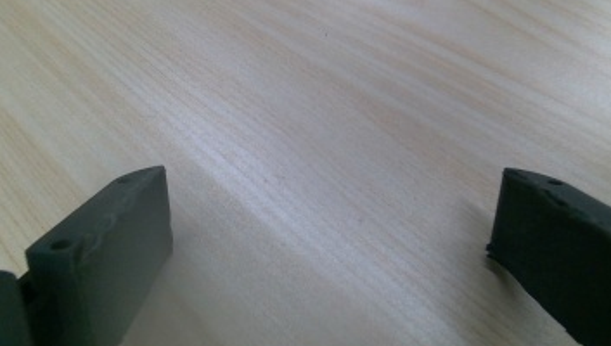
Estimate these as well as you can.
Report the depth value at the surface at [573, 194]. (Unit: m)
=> 0.077 m
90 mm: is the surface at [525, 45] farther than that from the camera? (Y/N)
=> Y
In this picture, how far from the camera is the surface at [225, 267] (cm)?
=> 10.5 cm
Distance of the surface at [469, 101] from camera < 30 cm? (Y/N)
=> Y
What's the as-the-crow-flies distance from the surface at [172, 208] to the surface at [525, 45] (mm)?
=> 145 mm
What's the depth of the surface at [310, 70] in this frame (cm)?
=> 14.2 cm
